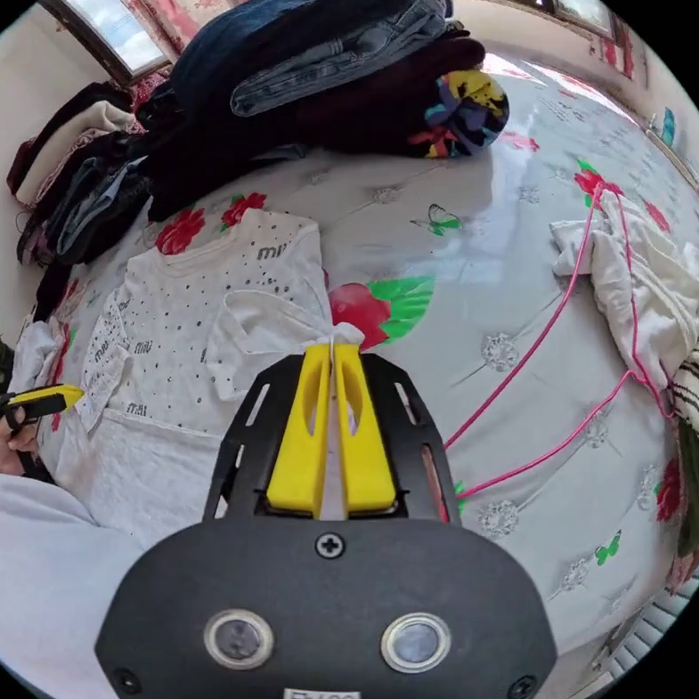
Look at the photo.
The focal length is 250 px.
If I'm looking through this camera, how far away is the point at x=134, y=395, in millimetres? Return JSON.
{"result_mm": 317}
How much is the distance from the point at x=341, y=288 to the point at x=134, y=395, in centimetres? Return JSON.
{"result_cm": 38.2}
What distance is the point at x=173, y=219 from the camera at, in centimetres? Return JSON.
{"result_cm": 48.3}
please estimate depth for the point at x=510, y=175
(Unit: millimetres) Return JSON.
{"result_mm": 313}
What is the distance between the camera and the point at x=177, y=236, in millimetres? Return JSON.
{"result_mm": 446}
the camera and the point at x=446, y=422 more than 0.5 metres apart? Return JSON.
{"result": false}
